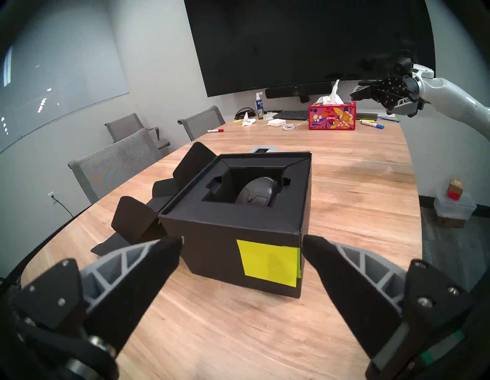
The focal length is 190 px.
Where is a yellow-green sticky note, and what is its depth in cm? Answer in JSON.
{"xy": [267, 262], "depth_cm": 24.0}
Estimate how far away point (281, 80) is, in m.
1.230
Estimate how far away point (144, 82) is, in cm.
205.0
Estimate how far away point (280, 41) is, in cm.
109.5
